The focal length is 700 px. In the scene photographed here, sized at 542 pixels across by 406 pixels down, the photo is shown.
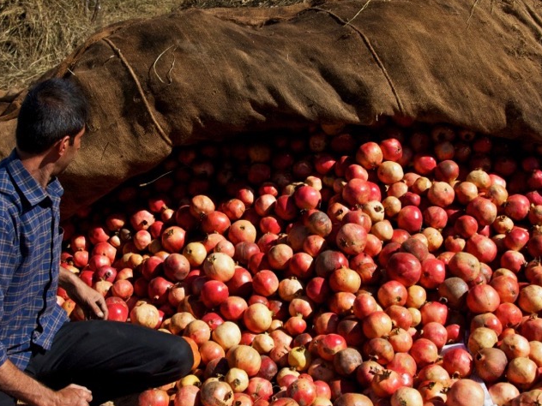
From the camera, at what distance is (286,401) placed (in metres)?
2.90

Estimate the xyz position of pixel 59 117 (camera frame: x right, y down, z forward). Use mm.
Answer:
(-811, -327, 2639)

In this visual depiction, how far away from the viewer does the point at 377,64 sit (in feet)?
13.3

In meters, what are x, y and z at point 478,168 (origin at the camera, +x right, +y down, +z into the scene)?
(1.21, -0.20, 4.19)

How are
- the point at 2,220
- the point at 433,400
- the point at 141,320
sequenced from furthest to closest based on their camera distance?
the point at 141,320 > the point at 433,400 > the point at 2,220

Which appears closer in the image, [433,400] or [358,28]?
[433,400]

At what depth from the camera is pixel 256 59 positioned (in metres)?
4.06

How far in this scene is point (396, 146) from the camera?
4.15 m

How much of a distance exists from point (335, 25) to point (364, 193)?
1.10m

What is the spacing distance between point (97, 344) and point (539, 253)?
7.74 feet

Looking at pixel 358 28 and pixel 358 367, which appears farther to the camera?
pixel 358 28

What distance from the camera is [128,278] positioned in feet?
13.4

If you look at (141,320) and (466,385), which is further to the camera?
(141,320)

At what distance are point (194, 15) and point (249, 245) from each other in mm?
1460

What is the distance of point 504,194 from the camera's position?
13.3ft

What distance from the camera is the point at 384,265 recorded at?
3749 mm

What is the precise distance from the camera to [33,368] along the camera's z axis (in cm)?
308

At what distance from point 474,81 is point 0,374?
9.75ft

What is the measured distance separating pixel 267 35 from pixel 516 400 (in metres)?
2.45

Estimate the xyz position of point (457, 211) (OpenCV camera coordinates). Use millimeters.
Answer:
(1064, 46, 4076)

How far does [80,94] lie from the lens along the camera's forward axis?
112 inches

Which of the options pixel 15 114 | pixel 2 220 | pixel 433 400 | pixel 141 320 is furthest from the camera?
pixel 15 114

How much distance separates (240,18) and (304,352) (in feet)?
7.49
